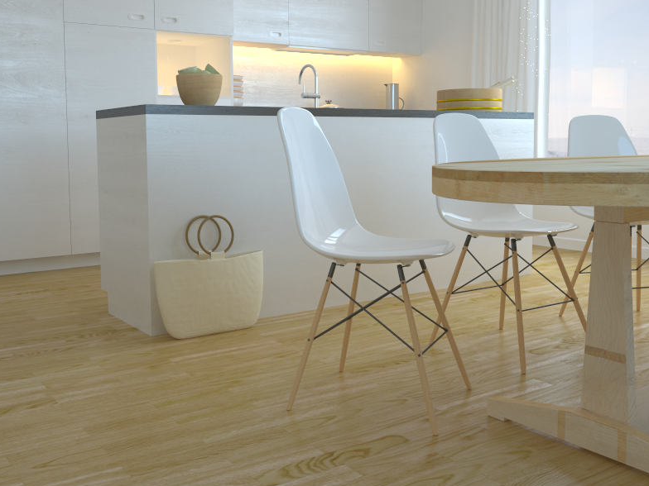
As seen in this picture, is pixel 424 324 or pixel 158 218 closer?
pixel 158 218

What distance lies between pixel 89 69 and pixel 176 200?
195cm

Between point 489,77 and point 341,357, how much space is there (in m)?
3.82

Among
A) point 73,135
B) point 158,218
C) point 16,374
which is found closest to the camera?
point 16,374

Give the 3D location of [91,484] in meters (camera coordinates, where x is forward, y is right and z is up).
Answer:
(1.71, -0.54, -0.56)

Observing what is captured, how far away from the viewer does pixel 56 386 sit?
239cm

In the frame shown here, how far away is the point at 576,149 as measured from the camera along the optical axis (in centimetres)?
330

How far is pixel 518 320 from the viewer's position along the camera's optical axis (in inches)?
102

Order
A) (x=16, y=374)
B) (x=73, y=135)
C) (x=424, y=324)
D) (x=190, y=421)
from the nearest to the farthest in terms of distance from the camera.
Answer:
1. (x=190, y=421)
2. (x=16, y=374)
3. (x=424, y=324)
4. (x=73, y=135)

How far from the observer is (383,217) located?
3689 millimetres

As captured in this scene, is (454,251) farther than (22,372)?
Yes

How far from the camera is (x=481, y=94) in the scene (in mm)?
4163

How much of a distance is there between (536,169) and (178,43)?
4.29m

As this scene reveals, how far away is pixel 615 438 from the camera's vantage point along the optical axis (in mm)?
1837

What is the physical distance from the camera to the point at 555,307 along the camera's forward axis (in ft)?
11.6

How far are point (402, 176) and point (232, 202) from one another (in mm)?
994

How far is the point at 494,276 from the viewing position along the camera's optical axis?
4.22 metres

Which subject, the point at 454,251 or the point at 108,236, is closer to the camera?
the point at 108,236

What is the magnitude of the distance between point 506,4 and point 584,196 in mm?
4506

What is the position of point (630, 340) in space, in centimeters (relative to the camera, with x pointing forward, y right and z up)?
(184, 74, -23)

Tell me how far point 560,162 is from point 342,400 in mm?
950

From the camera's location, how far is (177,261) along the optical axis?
291cm

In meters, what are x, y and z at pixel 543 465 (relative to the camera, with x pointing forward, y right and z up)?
(1.84, 0.53, -0.54)
